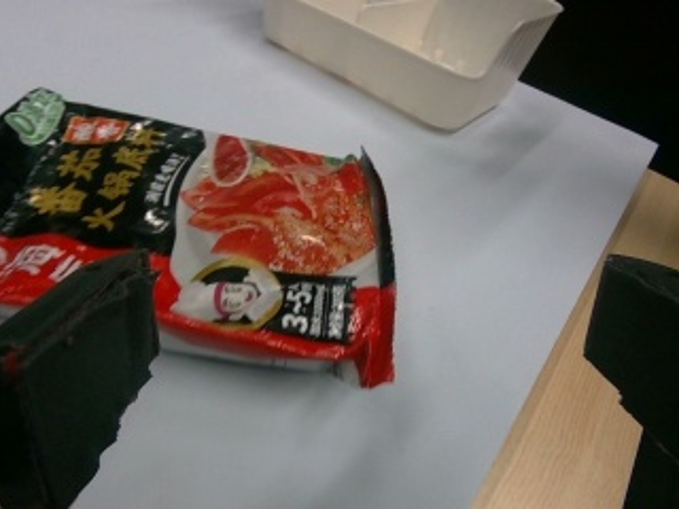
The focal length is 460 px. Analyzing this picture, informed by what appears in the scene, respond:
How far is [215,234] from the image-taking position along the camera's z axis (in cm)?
20.1

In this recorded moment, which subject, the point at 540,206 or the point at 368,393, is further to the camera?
the point at 540,206

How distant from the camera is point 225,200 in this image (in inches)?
8.58

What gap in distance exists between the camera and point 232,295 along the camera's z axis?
18.0 cm

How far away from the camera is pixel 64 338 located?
0.062 metres

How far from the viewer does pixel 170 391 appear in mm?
175

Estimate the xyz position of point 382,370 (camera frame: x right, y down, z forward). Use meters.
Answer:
(0.015, 0.040, 0.161)

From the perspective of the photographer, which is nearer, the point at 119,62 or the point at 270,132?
the point at 270,132

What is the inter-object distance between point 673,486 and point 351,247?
143mm

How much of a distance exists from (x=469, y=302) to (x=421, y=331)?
39 mm

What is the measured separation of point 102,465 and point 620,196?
0.388 m

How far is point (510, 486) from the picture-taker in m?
0.200

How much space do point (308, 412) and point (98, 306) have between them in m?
0.128

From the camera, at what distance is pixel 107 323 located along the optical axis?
71 mm

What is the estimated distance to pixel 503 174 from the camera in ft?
1.147

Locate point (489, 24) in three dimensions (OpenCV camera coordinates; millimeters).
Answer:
(136, -210, 421)

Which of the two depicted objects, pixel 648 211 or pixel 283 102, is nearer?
pixel 283 102

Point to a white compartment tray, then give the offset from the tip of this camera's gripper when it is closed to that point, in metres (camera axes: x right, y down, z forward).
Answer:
(410,64), offset (0.047, -0.151, 0.236)
